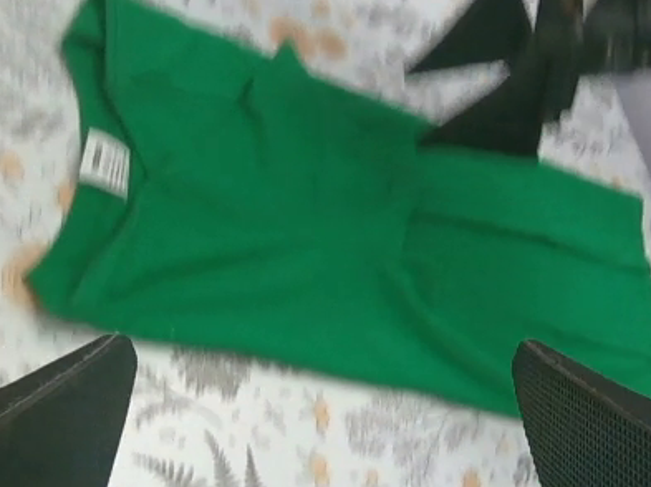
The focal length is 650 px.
claw tip to the green t-shirt @ (262, 214) distance (m): 0.298
measured fingertip distance to the white tag @ (103, 161) (m): 0.286
